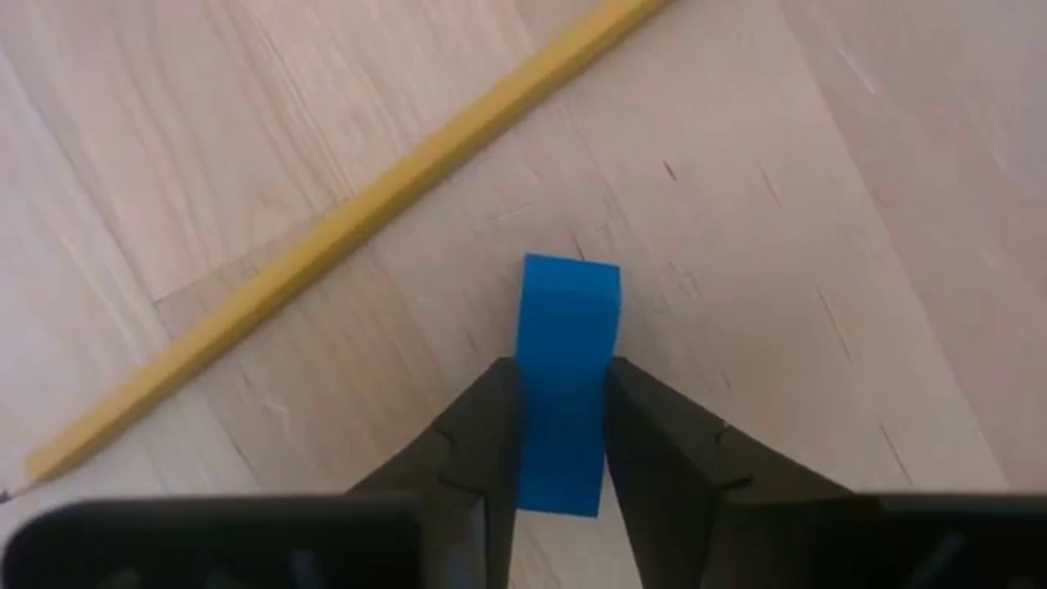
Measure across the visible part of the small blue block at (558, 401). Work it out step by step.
Real span ≈ 4.6 cm
Endpoints: (547, 513), (574, 259)
Apparent span = √((574 - 547)² + (513 - 259)²) = 255 px
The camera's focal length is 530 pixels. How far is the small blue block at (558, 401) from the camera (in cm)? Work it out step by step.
Depth = focal length · real span / apparent span = 530 · 4.6 / 255 = 9.6 cm
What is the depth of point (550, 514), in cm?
9.4
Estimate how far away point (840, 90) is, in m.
0.08
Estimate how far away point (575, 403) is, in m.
0.09
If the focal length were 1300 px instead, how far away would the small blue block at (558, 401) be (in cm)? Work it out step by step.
Depth = focal length · real span / apparent span = 1300 · 4.6 / 255 = 23.5 cm
